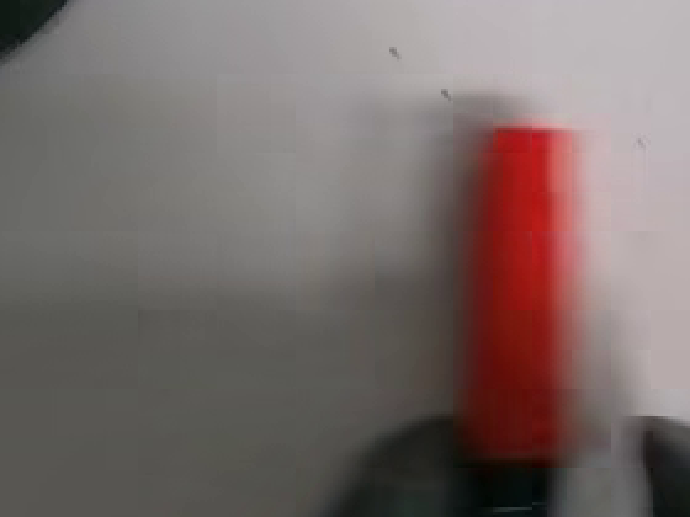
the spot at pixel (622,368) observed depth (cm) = 10.3
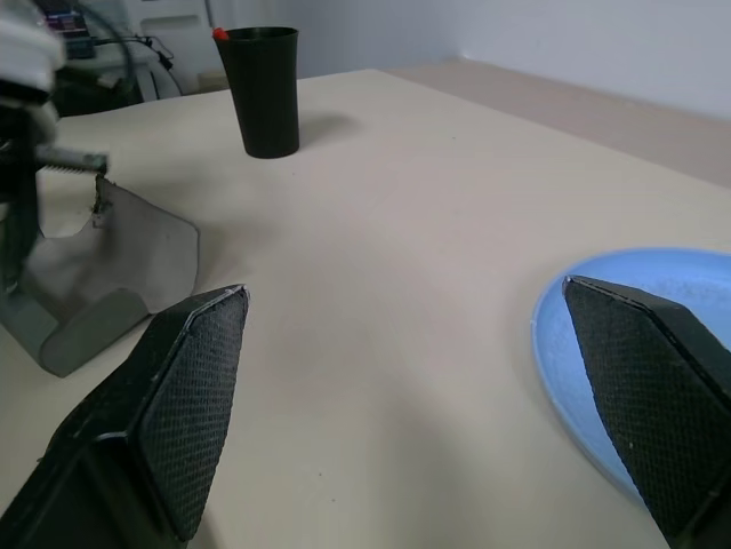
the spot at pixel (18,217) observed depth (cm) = 22.7
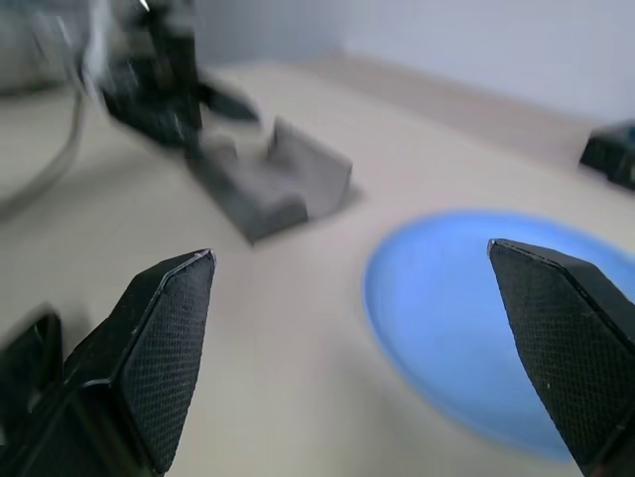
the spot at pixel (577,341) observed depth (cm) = 6.8
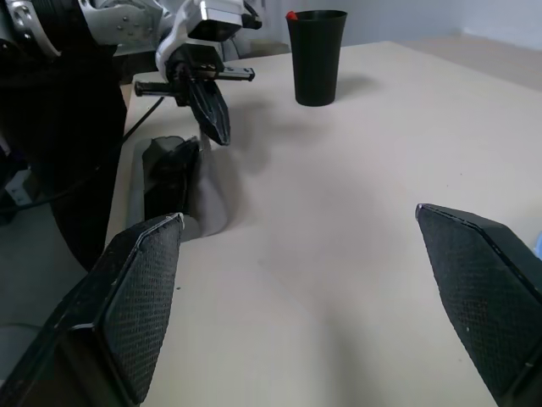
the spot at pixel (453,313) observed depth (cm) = 8.2
